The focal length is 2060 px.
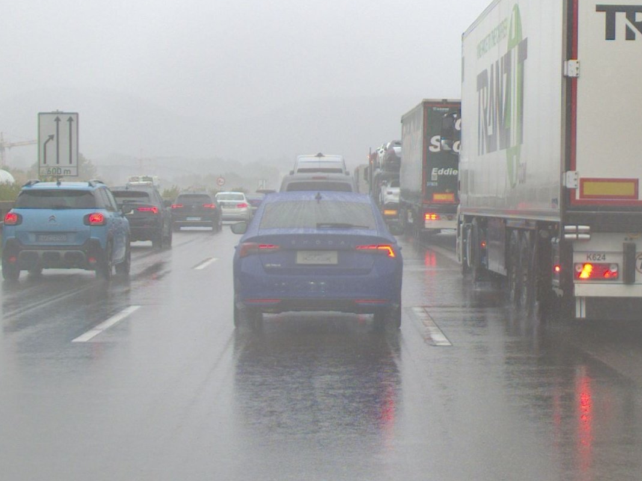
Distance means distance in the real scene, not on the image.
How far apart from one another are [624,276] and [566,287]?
0.56m

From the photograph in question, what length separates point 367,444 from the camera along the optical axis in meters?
20.4

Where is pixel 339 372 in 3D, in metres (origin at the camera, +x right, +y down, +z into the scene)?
(0.18, 1.30, 20.46)

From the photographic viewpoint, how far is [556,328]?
1942cm

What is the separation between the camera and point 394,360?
2052cm

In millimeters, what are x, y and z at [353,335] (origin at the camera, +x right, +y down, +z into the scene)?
(323, 939, 20388)

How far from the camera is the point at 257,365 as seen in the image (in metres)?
20.5

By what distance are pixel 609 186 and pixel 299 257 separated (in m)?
3.22

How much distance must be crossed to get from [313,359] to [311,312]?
470 millimetres

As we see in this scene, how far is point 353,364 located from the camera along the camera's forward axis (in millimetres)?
20468

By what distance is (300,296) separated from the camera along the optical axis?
20.4 meters

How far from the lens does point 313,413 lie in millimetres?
20461

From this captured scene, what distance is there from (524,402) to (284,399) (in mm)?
2542

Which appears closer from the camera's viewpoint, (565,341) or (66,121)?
(565,341)

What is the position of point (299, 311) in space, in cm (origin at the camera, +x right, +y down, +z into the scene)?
(-22, 70, 2066)

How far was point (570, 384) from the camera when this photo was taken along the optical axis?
19.4 metres

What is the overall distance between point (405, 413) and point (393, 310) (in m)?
1.28

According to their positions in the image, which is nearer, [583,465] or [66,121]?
[583,465]

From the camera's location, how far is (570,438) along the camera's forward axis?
63.6 ft

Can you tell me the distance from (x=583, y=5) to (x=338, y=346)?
162 inches

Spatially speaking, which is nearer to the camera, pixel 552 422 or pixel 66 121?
pixel 552 422
